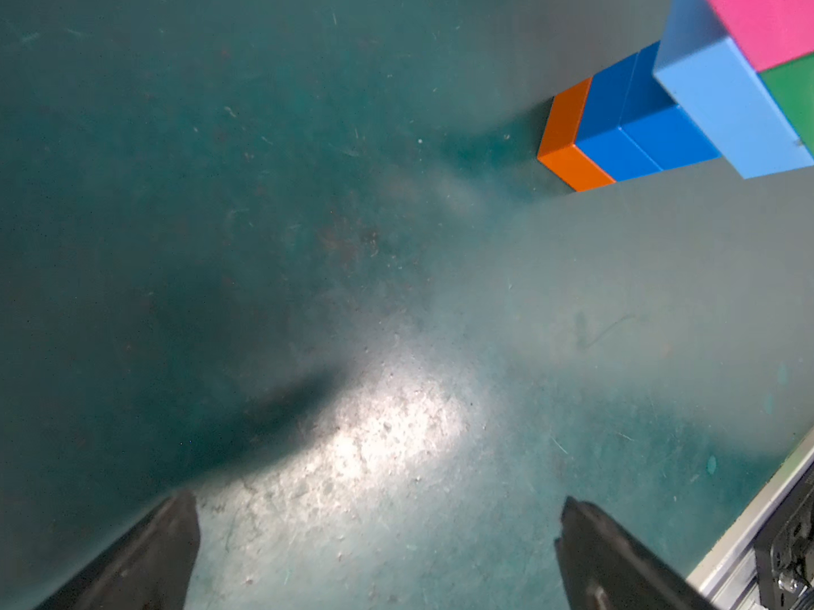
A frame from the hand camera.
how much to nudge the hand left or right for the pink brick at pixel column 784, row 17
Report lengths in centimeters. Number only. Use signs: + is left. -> -9
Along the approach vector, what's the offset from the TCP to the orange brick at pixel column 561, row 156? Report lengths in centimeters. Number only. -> 11
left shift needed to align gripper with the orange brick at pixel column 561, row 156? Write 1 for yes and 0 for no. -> 0
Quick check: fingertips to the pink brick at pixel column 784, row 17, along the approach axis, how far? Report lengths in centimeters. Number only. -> 4
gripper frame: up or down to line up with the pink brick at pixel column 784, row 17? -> up
